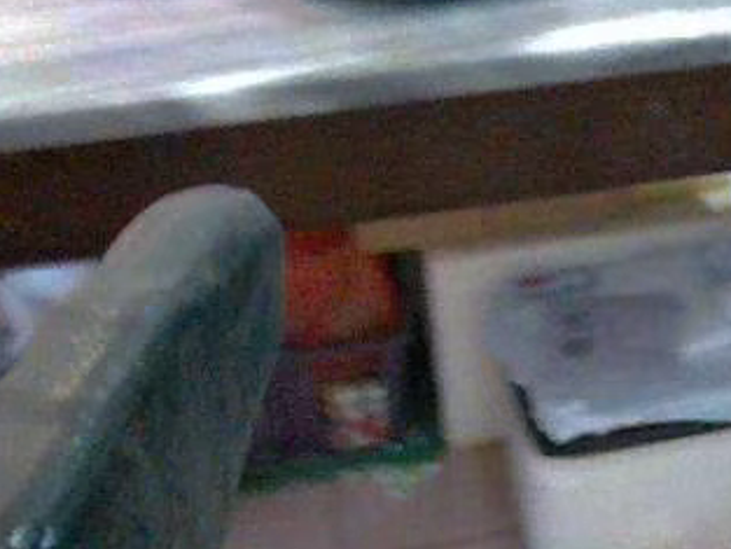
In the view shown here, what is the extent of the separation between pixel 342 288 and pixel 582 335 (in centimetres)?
27.3

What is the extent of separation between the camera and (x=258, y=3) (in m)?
0.48

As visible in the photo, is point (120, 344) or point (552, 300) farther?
point (552, 300)

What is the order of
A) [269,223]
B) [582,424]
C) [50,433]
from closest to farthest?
[50,433]
[269,223]
[582,424]

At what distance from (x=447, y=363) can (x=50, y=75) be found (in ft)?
2.36

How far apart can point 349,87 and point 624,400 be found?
54.8cm

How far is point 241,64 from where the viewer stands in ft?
1.37

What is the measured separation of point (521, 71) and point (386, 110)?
2.43 inches

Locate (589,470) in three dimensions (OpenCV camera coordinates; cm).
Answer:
(21.6, 18.9, 91.2)

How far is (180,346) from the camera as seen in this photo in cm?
7.7

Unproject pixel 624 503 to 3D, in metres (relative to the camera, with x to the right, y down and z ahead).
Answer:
(0.261, 0.231, 0.951)

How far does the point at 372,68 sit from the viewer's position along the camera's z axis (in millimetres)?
404

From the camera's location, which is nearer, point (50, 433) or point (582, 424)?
point (50, 433)

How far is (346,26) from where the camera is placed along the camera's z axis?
44.3 cm

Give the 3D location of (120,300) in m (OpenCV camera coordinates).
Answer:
(-0.018, 0.002, 0.077)

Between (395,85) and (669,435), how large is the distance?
23.25 inches

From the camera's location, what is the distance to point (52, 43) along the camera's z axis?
462 millimetres

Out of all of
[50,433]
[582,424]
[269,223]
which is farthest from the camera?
[582,424]

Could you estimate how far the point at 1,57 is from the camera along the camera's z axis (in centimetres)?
45.4

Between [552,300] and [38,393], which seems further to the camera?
[552,300]

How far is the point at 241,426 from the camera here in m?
0.10

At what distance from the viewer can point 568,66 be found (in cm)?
40.4
